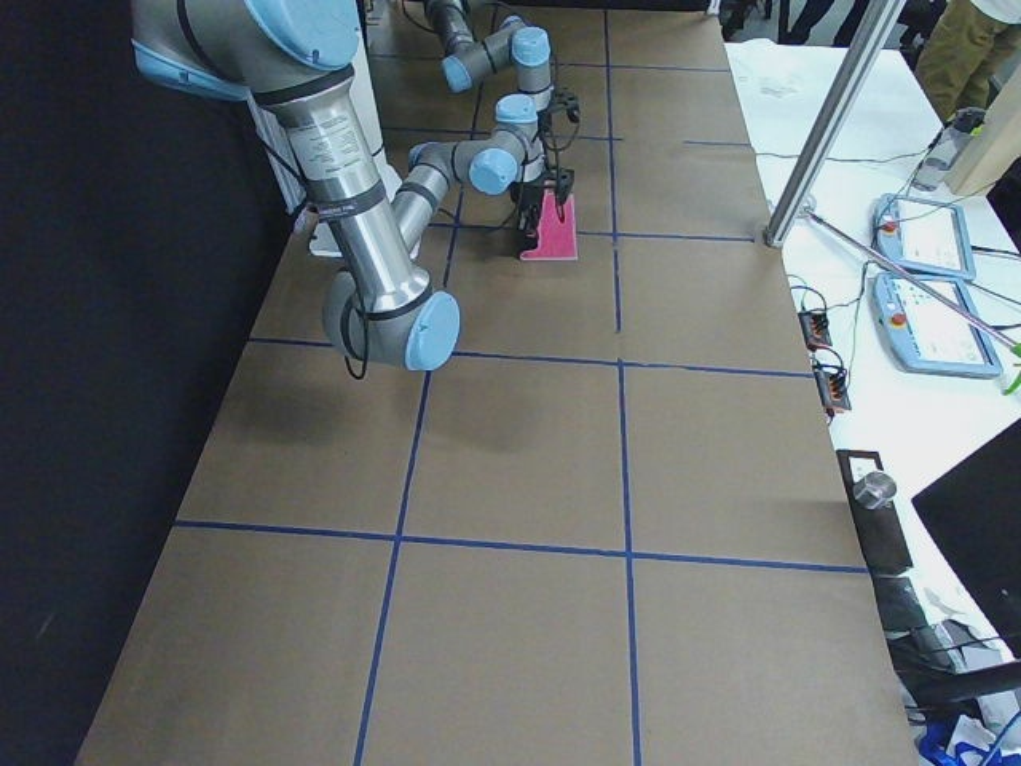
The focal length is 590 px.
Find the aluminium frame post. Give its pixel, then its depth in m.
(828, 134), 1.176 m
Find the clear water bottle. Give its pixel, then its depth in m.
(935, 173), 1.645 m
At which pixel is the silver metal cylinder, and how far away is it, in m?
(873, 490), 1.089 m
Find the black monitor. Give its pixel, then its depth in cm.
(972, 514), 88.3 cm
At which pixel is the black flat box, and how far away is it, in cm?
(883, 538), 106.2 cm
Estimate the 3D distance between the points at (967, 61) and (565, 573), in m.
2.783
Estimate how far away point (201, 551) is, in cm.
101.0
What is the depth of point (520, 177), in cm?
117.2
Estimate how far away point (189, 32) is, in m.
0.609
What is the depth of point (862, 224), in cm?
164.3
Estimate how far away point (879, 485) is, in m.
1.091
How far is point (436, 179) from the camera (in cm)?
107.6
